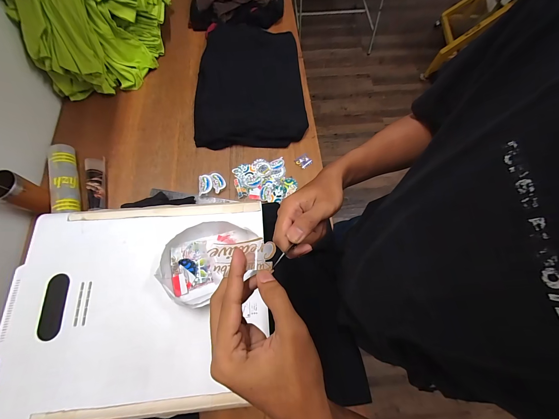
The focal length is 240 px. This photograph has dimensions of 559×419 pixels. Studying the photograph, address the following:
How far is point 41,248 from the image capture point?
20.19 inches

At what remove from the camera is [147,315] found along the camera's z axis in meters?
0.482

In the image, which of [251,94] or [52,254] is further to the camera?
[251,94]

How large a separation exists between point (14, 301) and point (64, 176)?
14.83 inches

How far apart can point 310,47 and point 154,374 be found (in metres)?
2.395

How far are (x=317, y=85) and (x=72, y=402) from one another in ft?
7.103

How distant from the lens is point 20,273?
19.93 inches

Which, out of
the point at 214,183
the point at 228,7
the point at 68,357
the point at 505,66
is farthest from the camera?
the point at 228,7

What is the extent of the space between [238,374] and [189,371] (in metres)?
0.347

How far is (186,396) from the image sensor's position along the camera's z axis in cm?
43.6

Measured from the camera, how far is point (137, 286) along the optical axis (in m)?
0.502

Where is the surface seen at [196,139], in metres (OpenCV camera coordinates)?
(-0.271, -0.228, 0.791)

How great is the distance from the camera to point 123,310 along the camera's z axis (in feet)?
1.588

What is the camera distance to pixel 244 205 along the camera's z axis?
570 millimetres

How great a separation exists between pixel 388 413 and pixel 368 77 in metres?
2.334

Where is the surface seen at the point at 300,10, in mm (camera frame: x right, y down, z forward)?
(195, -1826, 2227)

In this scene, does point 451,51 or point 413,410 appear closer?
point 413,410

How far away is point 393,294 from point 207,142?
2.240ft

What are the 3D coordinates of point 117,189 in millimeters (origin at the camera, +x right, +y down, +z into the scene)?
(-514, -64, 772)

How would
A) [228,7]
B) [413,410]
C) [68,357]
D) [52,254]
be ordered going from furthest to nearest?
[413,410]
[228,7]
[52,254]
[68,357]

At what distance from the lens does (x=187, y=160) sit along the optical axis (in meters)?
0.803

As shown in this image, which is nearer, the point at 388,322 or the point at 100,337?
the point at 388,322

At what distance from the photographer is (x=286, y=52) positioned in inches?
38.26
